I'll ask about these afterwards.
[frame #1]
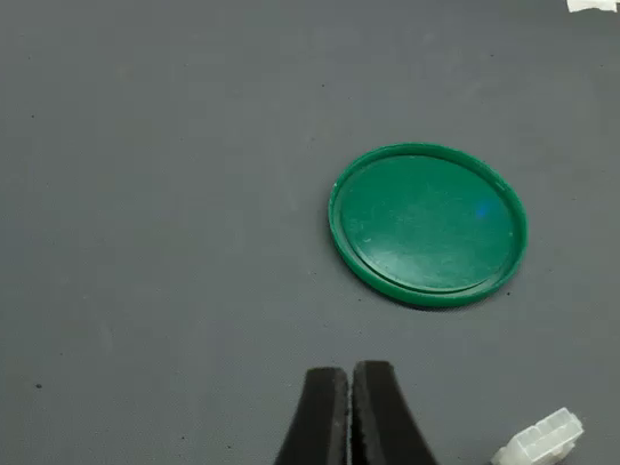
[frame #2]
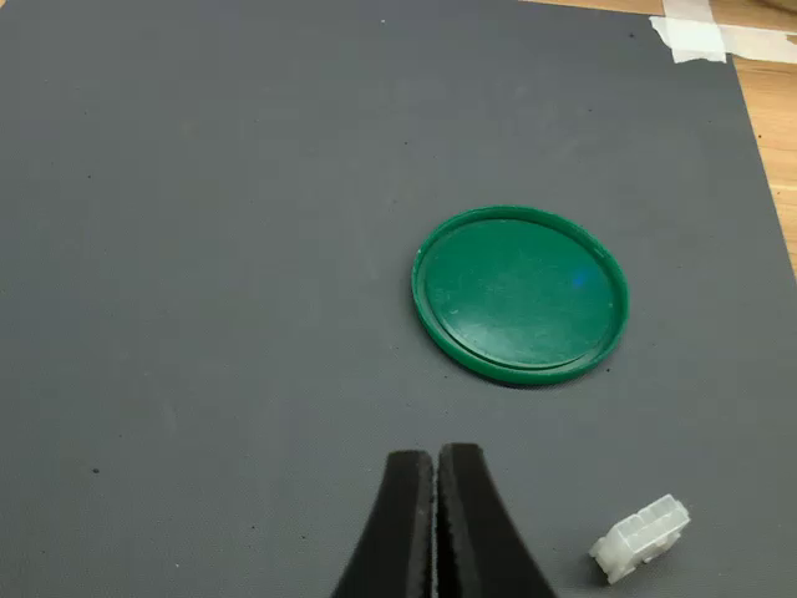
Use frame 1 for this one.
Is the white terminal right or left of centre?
right
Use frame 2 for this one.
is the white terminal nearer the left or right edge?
right
